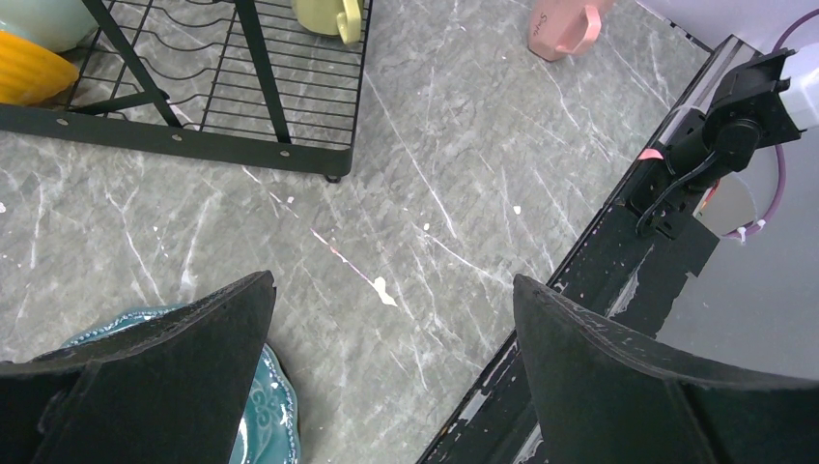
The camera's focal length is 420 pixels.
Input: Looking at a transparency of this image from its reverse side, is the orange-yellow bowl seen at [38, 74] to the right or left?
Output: right
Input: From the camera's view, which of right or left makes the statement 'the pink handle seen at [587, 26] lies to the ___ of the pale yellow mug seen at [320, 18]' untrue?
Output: left
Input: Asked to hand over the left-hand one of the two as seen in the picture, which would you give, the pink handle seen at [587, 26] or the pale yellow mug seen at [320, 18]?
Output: the pale yellow mug
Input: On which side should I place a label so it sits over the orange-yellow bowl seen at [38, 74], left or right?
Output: left
